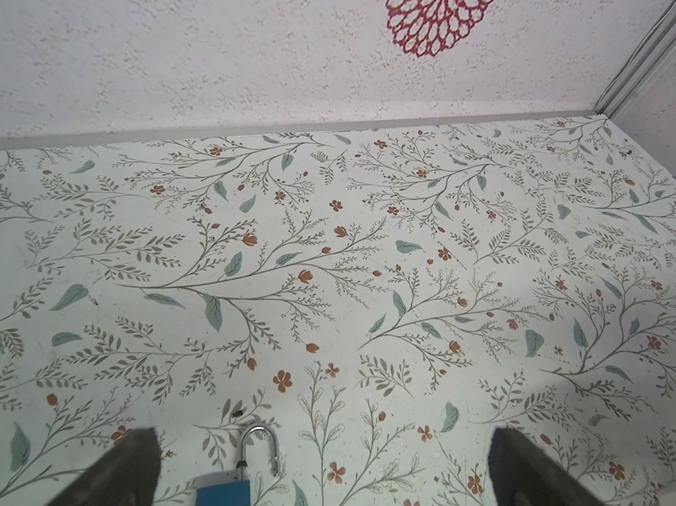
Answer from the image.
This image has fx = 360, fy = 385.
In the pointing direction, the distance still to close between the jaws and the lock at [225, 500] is 8.6 cm.
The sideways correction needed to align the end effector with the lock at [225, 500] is 6.6 cm left.
